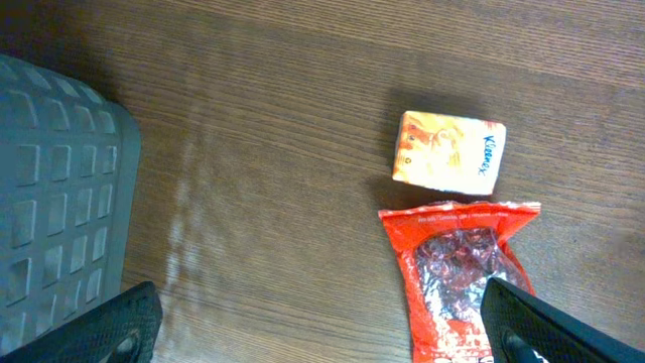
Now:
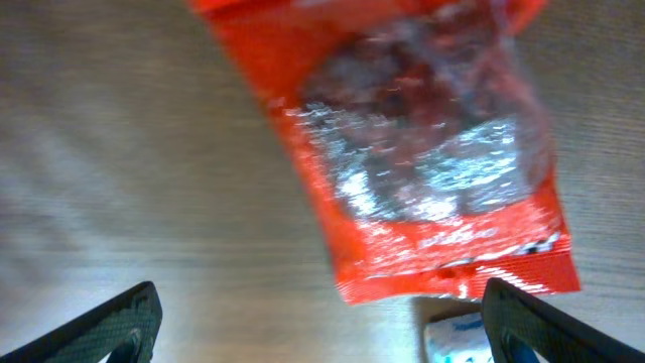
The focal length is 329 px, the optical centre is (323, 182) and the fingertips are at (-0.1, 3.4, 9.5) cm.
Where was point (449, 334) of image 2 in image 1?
out of view
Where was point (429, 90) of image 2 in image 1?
[468, 258]
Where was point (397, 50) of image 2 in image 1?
[455, 241]
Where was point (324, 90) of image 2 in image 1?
[425, 251]
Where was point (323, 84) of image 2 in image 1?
[425, 249]
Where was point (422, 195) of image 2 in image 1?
[466, 306]
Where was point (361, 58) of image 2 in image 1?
[440, 242]
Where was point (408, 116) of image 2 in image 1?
[459, 267]
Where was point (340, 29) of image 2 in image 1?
[433, 230]
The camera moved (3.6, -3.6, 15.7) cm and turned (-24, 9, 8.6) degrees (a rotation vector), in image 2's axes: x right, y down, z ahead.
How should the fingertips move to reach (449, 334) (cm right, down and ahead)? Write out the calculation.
Same point in image 1: out of view, so can't triangulate
Depth by eye ≈ 19.3 cm
Right of the camera = (x - centre x) · depth / focal length = (449 - 323) · 19.3 / 329 = 7.4 cm
Down from the camera = (y - centre y) · depth / focal length = (334 - 182) · 19.3 / 329 = 8.9 cm
From the fingertips = (right, down, depth) - fingertips = (7.4, 8.9, 19.3) - (-0.1, 3.4, 9.5) = (7.5, 5.5, 9.8) cm
If I closed now, would that point be between the fingertips? no
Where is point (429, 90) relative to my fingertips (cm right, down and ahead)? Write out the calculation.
Same point in image 1: (468, 258)
Lens distortion: small, but there's too little parallax to triangulate reliably
Depth by eye ≈ 9.8 cm
Right of the camera = (x - centre x) · depth / focal length = (429 - 323) · 9.8 / 329 = 3.2 cm
Down from the camera = (y - centre y) · depth / focal length = (90 - 182) · 9.8 / 329 = -2.7 cm
From the fingertips = (right, down, depth) - fingertips = (3.2, -2.7, 9.8) - (-0.1, 3.4, 9.5) = (3.3, -6.1, 0.3) cm
If I closed now, would that point be between the fingertips? no
